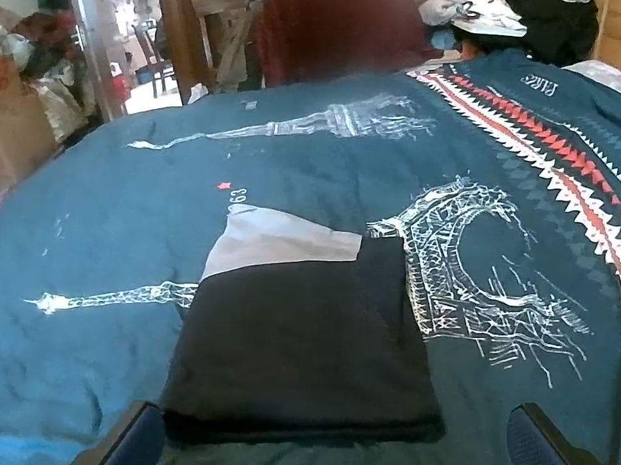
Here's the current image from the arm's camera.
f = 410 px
The white line drawing at 526,323 and the dark garment at 564,30: which one is nearer to the camera?
the white line drawing
How far do you reckon the dark garment at 564,30 is from the white line drawing at 526,323?
Roughly 127.4 centimeters in a straight line.
Tell me the width of the black garment at 286,351 in the real world.
About 26.1 centimeters across.
